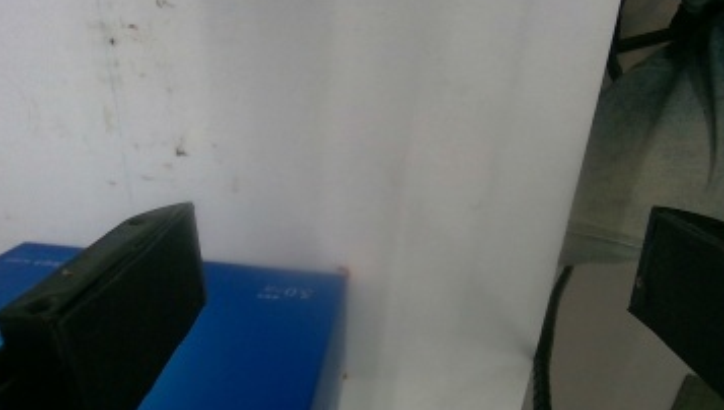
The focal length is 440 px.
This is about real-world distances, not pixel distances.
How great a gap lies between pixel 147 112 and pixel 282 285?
0.466ft

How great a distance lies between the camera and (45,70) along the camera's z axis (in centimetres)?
28.2

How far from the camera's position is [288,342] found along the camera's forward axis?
0.247m

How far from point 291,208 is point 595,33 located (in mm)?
211

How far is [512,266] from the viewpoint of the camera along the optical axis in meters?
0.298

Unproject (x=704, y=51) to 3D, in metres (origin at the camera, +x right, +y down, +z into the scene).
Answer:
(0.303, -0.136, 0.378)

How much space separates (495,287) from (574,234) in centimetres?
14.5

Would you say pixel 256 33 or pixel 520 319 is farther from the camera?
pixel 520 319

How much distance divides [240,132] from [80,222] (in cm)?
14.4

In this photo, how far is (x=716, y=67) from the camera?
0.367 m

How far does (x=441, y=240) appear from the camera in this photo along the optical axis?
29.6 cm

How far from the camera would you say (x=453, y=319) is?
318 millimetres

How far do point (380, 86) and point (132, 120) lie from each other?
163 millimetres

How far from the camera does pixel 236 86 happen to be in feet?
0.895

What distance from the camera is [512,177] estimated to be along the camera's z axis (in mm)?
275

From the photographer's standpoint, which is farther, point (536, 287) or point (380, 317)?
point (380, 317)

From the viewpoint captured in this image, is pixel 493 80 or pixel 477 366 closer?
pixel 493 80

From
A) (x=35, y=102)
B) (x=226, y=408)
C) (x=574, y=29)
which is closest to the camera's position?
(x=226, y=408)

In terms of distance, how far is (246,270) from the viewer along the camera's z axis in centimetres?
31.1

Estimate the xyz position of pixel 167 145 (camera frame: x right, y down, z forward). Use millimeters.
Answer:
(-128, -39, 292)

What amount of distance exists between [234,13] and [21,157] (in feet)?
0.608

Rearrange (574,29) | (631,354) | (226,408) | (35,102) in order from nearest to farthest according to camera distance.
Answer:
(226,408) → (574,29) → (35,102) → (631,354)

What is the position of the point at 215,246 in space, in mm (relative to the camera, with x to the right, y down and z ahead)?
(-104, 30, 317)
